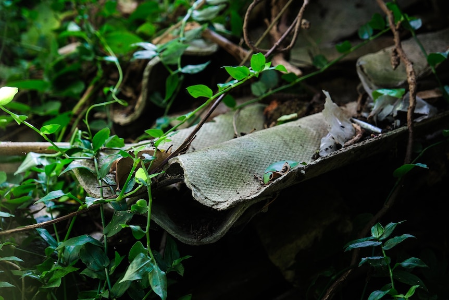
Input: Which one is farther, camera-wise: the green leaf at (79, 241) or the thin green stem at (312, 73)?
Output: the thin green stem
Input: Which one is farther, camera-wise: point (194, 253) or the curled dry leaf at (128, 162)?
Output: point (194, 253)
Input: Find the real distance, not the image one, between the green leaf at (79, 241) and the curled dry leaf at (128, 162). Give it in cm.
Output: 9.7 cm
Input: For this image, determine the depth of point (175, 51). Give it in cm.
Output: 75.0 cm
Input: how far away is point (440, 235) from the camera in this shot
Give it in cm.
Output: 77.3 cm
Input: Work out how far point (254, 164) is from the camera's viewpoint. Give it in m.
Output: 0.601 m
